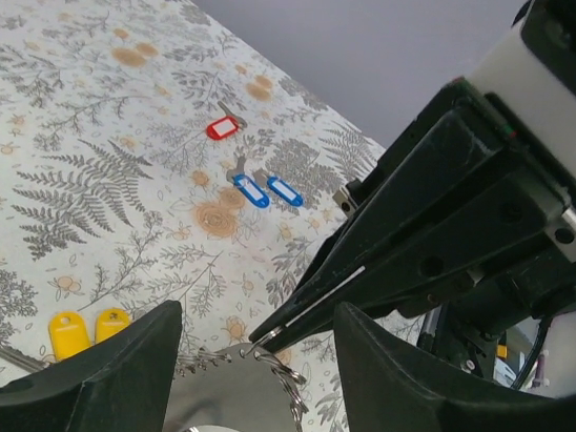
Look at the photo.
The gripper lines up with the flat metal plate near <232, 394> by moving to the left.
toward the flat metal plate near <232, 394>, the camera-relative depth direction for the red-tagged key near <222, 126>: closer
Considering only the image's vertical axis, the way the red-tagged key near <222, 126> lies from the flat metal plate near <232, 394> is up.
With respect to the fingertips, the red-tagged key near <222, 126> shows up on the left side of the frame.
